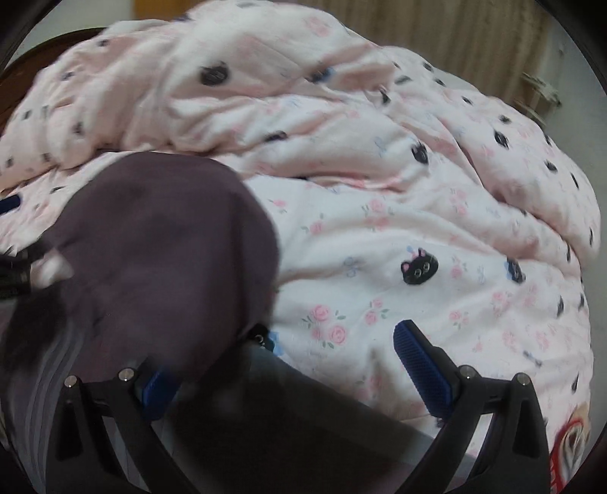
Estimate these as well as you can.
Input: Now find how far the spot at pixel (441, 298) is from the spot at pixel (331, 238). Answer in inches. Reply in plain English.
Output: Straight-line distance, the spot at pixel (331, 238) to the spot at pixel (441, 298): 4.1 in.
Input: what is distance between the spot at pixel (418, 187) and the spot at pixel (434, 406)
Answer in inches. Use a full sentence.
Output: As the crow flies, the spot at pixel (418, 187) to the spot at pixel (434, 406) is 7.8 in.
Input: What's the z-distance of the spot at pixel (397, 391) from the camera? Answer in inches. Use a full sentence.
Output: The distance from the camera to the spot at pixel (397, 391) is 5.2 in.
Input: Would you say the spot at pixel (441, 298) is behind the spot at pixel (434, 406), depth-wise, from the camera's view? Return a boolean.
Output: true
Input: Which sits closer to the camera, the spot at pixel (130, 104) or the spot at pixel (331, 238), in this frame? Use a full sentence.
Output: Checking the spot at pixel (130, 104) against the spot at pixel (331, 238), the one with less depth is the spot at pixel (331, 238).
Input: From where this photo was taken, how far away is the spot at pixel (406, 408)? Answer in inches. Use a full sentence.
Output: The camera is separated from the spot at pixel (406, 408) by 4.9 in.
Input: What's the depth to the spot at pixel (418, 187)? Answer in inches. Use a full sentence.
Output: The spot at pixel (418, 187) is at a depth of 8.0 in.
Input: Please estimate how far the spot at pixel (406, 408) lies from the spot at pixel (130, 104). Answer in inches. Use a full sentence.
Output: The segment joining the spot at pixel (406, 408) and the spot at pixel (130, 104) has a length of 18.9 in.
